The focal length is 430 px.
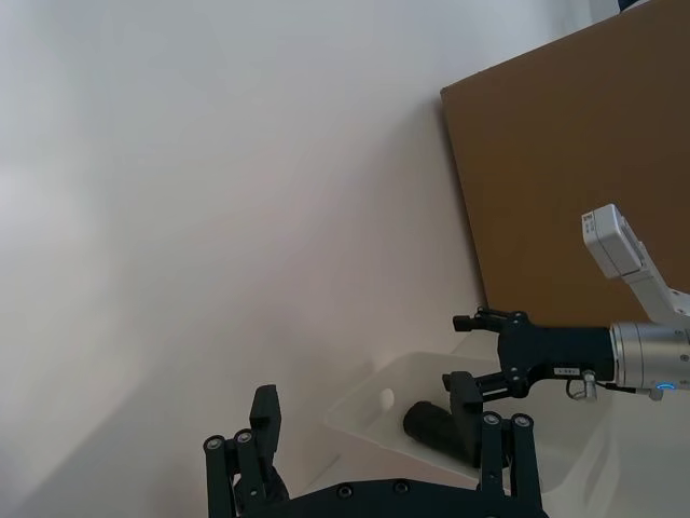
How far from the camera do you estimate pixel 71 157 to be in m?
0.421

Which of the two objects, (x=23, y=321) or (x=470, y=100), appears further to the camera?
(x=470, y=100)

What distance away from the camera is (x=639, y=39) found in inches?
23.94

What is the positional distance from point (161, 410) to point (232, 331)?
117 mm

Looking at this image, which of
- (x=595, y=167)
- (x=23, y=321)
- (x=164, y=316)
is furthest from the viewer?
(x=595, y=167)

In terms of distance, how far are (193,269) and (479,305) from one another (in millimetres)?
640

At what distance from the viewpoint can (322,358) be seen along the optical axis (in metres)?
0.624

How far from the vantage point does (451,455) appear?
543 mm

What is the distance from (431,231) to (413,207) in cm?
6.7

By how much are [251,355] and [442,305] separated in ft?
1.396

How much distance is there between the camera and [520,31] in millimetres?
1108

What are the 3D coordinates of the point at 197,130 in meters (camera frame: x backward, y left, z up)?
(-0.512, 0.180, 0.148)

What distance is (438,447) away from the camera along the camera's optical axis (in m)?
0.560

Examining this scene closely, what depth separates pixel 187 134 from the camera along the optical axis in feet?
1.649

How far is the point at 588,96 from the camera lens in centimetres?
66.8

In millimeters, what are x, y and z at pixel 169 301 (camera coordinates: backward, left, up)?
(-480, 201, -55)

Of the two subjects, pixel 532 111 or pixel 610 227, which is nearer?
pixel 610 227

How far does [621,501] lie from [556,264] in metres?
0.405

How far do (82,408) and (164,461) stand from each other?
0.107m

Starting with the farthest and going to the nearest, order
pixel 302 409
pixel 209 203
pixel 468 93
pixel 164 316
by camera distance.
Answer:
pixel 468 93, pixel 302 409, pixel 209 203, pixel 164 316

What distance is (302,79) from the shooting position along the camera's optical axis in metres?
0.619

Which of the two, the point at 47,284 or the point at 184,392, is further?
the point at 184,392

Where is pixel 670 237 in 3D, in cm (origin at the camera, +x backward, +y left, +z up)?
(-65.8, -50.6, 2.3)
